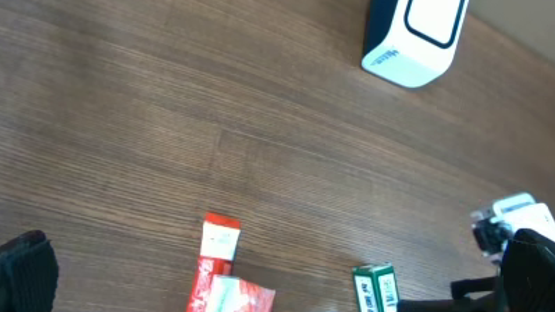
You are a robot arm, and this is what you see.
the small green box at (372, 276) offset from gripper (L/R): right 8.1 cm
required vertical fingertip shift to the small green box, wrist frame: down 25.2 cm
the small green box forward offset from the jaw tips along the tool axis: 22.1 cm
